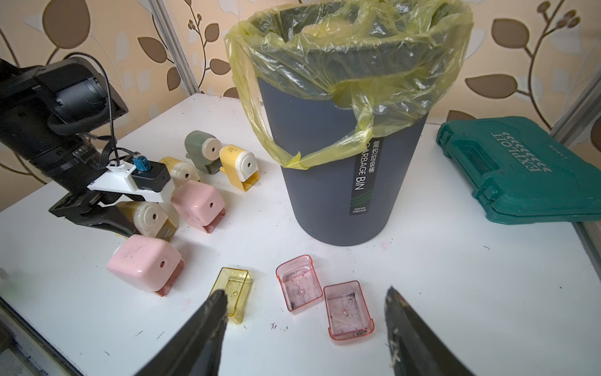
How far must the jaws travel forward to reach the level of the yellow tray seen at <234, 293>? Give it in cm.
It's 15.2 cm.
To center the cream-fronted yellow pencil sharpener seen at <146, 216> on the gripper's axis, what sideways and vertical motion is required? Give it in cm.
Go 26.1 cm to the left and 10.9 cm down.
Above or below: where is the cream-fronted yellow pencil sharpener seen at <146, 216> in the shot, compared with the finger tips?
The cream-fronted yellow pencil sharpener seen at <146, 216> appears above the finger tips in the shot.
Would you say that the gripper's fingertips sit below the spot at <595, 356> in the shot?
No.
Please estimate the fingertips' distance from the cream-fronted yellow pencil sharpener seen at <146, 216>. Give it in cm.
It measures 35.7 cm.
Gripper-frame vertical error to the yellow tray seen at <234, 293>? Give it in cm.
For the arm to point straight at the yellow tray seen at <234, 293>, its up/down shift in the tool frame is 19.2 cm down.
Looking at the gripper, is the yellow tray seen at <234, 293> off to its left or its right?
Left, I think.
